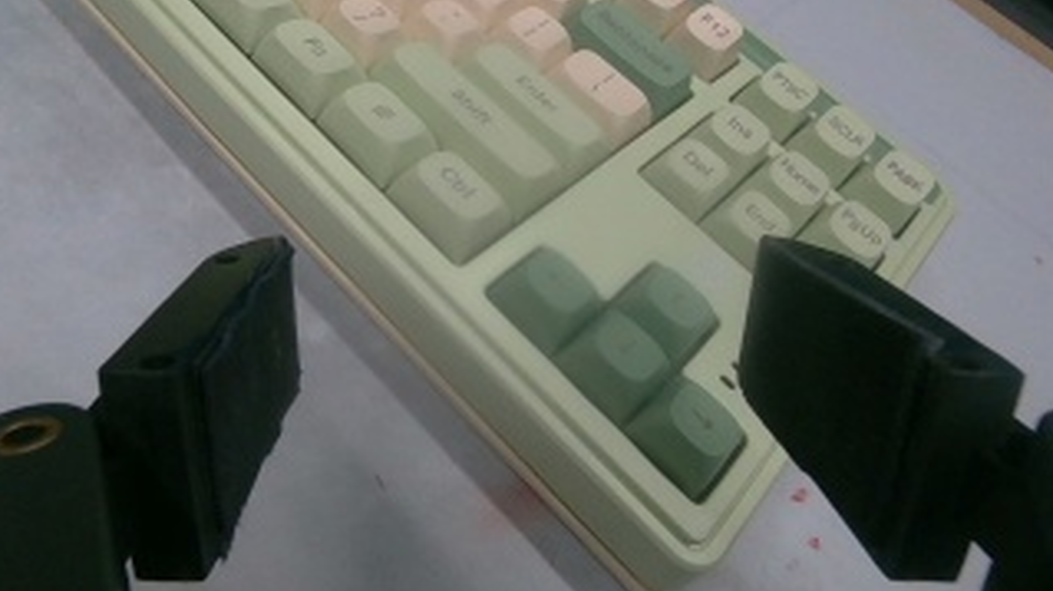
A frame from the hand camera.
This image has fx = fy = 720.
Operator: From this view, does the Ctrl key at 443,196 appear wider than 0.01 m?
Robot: Yes.
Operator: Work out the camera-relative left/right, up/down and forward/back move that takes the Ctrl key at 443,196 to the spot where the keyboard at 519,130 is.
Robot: 0.017 m to the right / 0.017 m up / 0.016 m forward.
